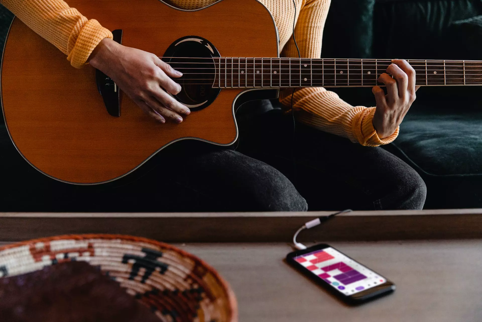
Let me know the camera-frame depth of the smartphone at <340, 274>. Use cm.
about 54.7 cm
